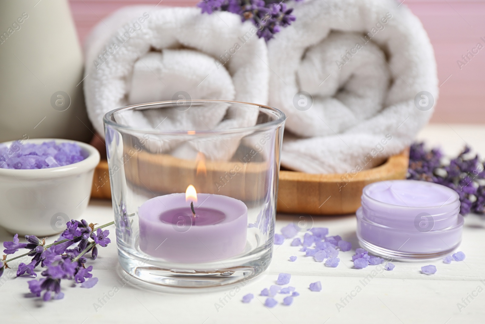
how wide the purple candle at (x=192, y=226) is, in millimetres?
44
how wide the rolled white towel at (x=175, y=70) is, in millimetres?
98
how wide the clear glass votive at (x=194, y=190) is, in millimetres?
78
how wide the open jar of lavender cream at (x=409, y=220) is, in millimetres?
49
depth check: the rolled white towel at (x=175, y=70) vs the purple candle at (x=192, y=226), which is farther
rolled white towel
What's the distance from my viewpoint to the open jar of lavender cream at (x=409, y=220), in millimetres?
321
